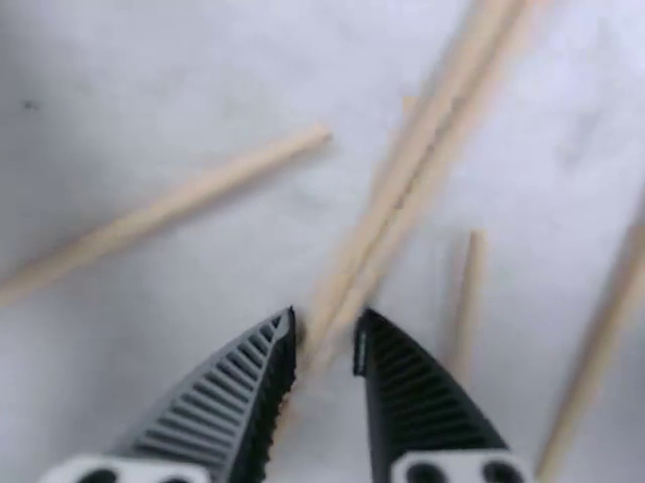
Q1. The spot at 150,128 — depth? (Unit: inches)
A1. I'd estimate 4.1in.

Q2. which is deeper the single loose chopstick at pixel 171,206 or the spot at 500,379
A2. The spot at 500,379 is more distant.

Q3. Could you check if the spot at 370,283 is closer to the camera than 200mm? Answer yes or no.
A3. Yes.

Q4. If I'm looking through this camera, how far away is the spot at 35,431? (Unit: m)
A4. It's 0.144m away.

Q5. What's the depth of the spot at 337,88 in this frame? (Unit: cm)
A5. Approximately 9.9cm.

